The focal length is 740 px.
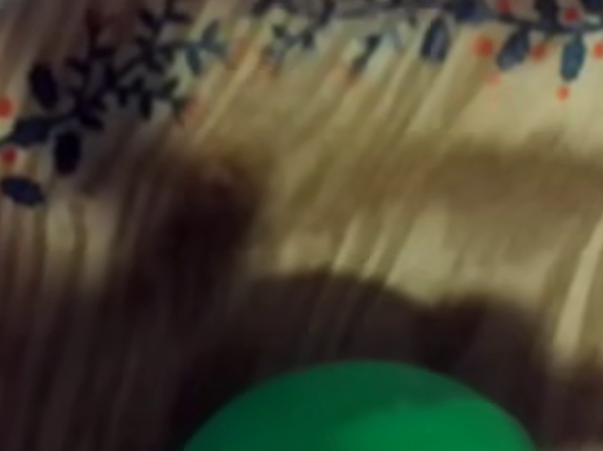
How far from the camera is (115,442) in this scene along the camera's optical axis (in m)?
0.14

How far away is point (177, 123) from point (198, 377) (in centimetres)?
5.0

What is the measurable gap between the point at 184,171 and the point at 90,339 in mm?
38

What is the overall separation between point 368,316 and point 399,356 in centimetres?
1.1

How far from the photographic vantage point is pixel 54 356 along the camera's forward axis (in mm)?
139

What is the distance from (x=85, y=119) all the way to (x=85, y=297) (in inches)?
1.32

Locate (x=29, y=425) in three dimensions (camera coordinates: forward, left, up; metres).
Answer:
(0.142, 0.056, -0.041)

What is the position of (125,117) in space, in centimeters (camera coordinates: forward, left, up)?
(12.9, 3.1, 1.9)

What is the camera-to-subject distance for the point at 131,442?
14.5cm

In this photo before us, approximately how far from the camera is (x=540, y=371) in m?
0.15

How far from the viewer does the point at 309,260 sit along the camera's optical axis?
0.14 m

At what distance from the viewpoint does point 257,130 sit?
0.13m

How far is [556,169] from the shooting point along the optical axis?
0.14 meters

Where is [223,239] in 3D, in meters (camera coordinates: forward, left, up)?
(0.136, 0.014, -0.003)

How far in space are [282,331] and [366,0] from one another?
64mm

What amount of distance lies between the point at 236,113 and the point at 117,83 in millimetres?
22

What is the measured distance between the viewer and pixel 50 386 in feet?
0.46

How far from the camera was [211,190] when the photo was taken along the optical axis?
13.4 centimetres
